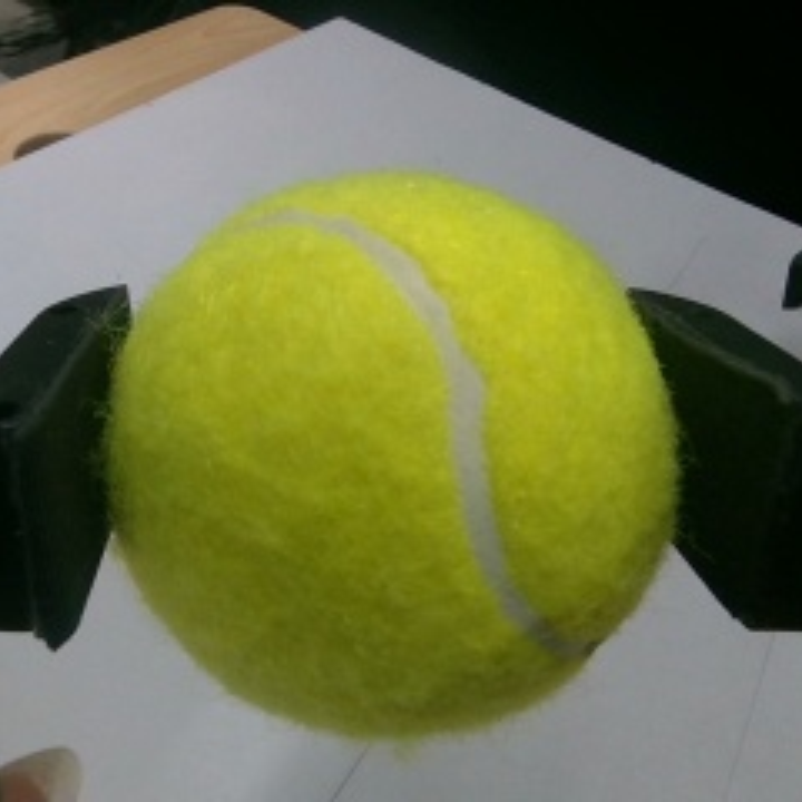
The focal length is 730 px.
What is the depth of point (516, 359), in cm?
7.3
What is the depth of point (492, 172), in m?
0.43
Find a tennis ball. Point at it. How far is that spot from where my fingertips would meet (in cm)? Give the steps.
Where the fingertips would meet: at (358, 369), depth ≈ 10.8 cm
Tennis ball: at (392, 439), depth ≈ 7.0 cm
Forward = object depth - fingertip depth = 7.0 - 10.8 = -3.8 cm
Right of the fingertips ≈ 0.2 cm
Down from the fingertips ≈ 0.8 cm
Distance = sqrt(forward^2 + right^2 + down^2) = sqrt((-3.8)^2 + 0.2^2 + 0.8^2) = 3.9 cm
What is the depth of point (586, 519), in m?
0.07
